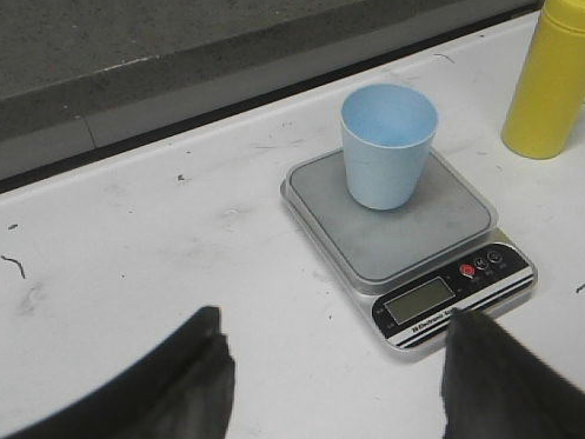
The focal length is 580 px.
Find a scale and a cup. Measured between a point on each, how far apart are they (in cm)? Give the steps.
Scale: pixel (426, 259), depth ≈ 45.5 cm
Cup: pixel (389, 121), depth ≈ 47.4 cm
Difference across the image ≈ 11.5 cm
Depth difference = 47.4 − 45.5 = 1.9 cm
Straight-line distance = √(difference across the image² + depth difference²) = √(11.5² + 1.9²) = 11.7 cm
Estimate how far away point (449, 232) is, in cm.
47.1
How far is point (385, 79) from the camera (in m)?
0.667
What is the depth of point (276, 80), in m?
0.623
